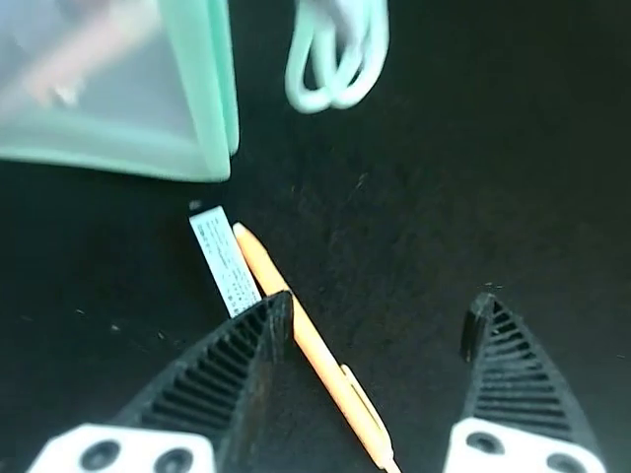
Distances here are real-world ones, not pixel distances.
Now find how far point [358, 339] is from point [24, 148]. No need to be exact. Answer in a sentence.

Taking depth into account, point [24, 148] and point [358, 339] are 8 inches apart.

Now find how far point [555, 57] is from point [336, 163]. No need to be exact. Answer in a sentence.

Taking depth into account, point [336, 163] and point [555, 57] are 7 inches apart.

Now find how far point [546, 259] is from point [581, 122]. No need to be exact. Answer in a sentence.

Taking depth into account, point [581, 122] and point [546, 259] are 4 inches apart.

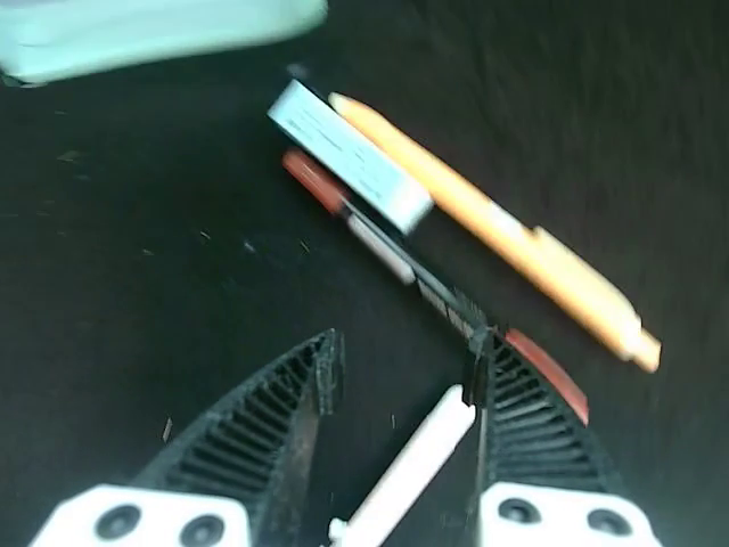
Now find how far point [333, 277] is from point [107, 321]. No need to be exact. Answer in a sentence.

Taking depth into account, point [107, 321] and point [333, 277] are 4 inches apart.

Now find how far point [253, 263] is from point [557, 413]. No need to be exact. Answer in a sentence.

Taking depth into account, point [557, 413] and point [253, 263] are 6 inches apart.

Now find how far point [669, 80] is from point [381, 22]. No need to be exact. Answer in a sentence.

Taking depth into account, point [381, 22] and point [669, 80] are 5 inches apart.

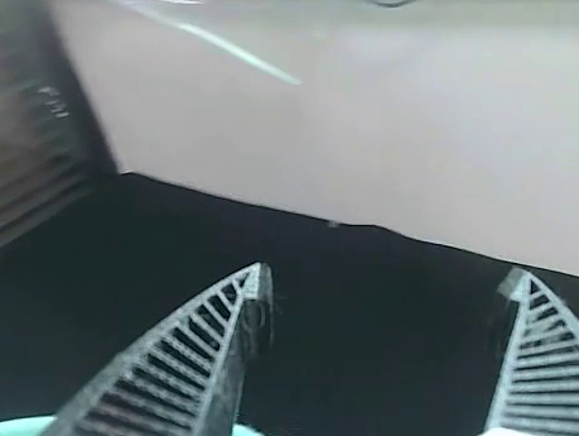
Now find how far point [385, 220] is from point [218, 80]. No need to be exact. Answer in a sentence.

Taking depth into account, point [218, 80] and point [385, 220] are 8 inches apart.

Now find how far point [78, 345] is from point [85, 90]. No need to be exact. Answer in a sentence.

Taking depth into account, point [85, 90] and point [78, 345] are 13 inches apart.

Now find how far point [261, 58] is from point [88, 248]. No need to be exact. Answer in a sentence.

Taking depth into account, point [88, 248] and point [261, 58] are 14 inches apart.

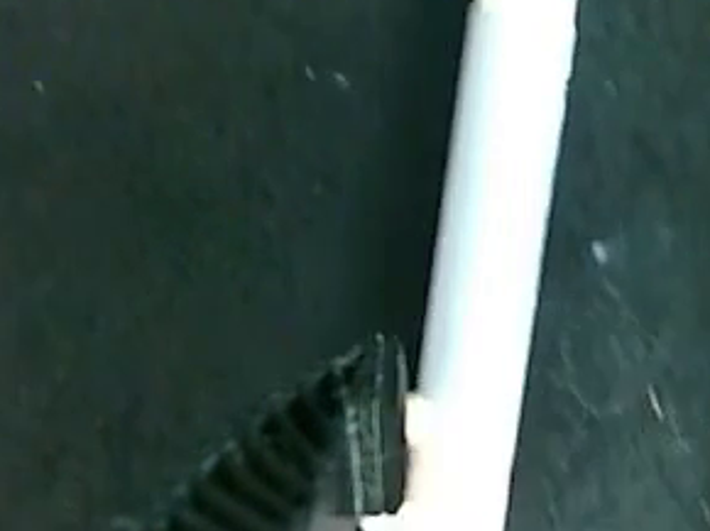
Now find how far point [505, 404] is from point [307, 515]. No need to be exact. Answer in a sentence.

Taking depth into account, point [307, 515] and point [505, 404] are 2 inches apart.

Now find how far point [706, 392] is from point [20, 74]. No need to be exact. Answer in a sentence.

Taking depth into account, point [20, 74] and point [706, 392] are 4 inches apart.

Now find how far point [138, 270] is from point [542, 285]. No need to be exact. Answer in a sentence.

Taking depth into account, point [542, 285] and point [138, 270] are 2 inches apart.

